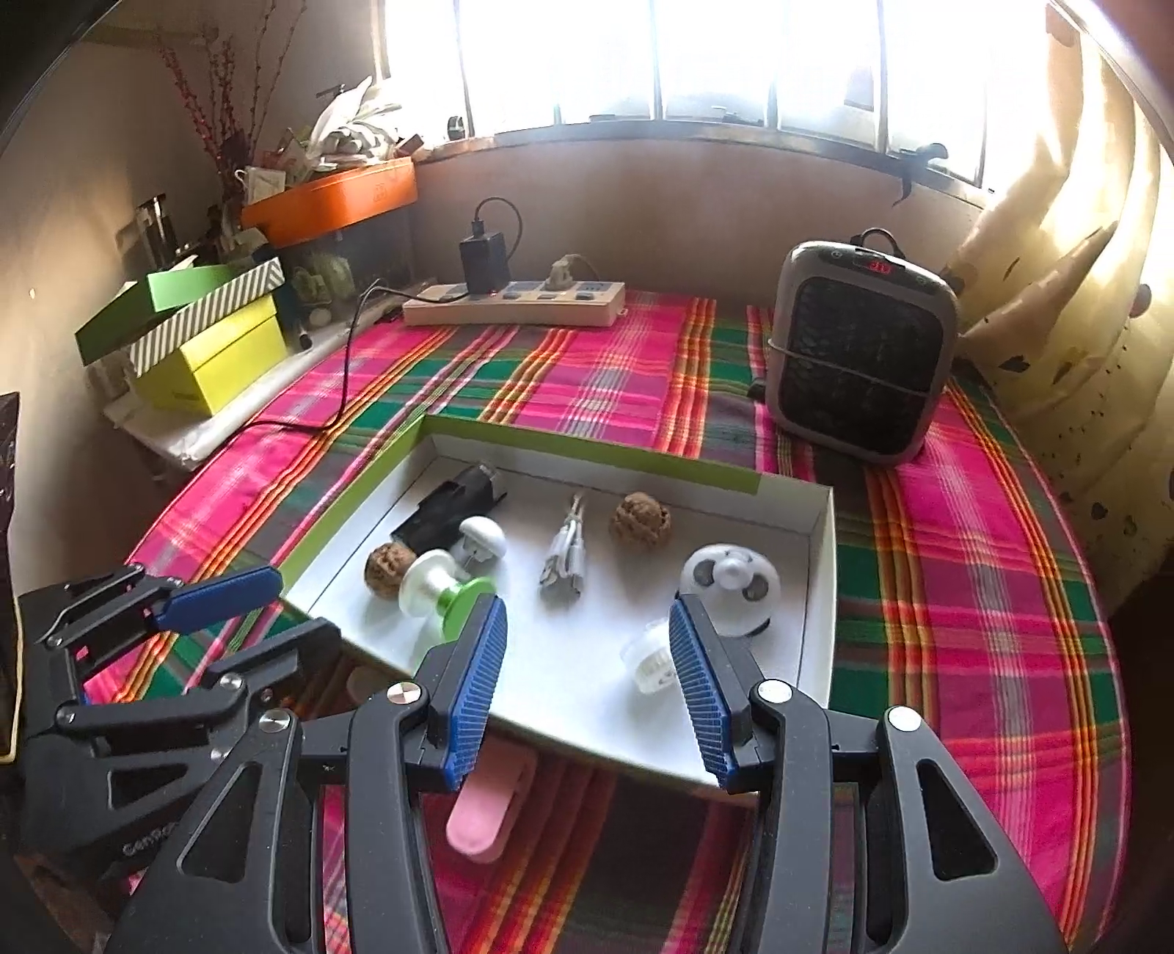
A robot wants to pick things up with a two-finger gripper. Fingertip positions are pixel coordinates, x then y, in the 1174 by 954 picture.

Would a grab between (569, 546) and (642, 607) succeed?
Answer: No

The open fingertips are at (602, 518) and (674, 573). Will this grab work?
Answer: Yes

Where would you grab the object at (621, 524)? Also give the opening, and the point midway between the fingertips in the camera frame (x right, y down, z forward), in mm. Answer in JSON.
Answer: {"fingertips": [[608, 511], [673, 578]], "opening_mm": 53, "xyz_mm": [27, 25, 222]}

